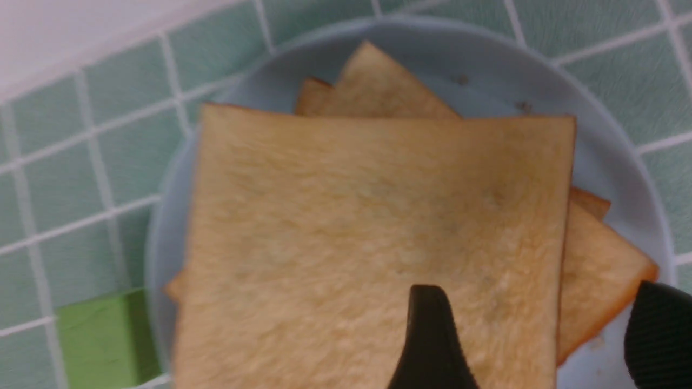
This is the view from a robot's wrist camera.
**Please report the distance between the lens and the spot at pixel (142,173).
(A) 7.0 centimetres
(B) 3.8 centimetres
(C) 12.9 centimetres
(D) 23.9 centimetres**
D

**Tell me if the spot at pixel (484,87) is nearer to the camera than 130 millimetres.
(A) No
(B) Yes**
A

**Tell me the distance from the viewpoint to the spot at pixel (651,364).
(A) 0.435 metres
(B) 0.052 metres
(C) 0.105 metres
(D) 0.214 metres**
C

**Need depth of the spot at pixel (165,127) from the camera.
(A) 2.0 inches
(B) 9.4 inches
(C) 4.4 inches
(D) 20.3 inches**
B

